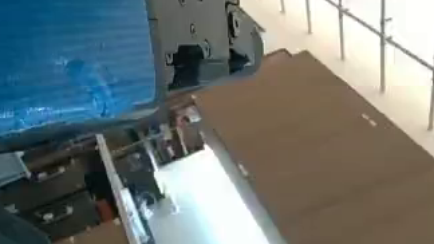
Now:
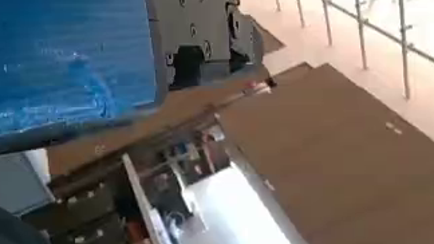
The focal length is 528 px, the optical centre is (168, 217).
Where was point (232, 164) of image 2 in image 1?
[206, 147]
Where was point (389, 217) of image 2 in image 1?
[360, 208]
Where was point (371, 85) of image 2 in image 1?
[348, 75]
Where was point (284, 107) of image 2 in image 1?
[264, 95]
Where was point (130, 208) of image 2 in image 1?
[101, 186]
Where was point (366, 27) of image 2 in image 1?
[346, 17]
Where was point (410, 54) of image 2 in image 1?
[388, 46]
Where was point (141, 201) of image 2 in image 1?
[113, 180]
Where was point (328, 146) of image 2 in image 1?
[304, 134]
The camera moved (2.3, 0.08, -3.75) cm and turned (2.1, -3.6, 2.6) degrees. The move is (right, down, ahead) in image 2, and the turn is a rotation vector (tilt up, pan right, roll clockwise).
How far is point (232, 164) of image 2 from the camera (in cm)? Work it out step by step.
In image 1: (206, 147)
Lens distortion: small
With the camera's turn undone = (206, 147) rotated by (-2.1, 3.6, -2.6) degrees = (237, 164)
Parallax in x = 237 - 232 = 5 px, too small to triangulate
Depth by eye ≈ 336.3 cm
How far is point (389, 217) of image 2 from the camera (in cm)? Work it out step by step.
In image 1: (360, 208)
Lens distortion: small
With the camera's turn undone = (360, 208) rotated by (-2.1, 3.6, -2.6) degrees = (398, 218)
Parallax in x = 398 - 389 = 9 px, too small to triangulate
Depth by eye ≈ 241.1 cm
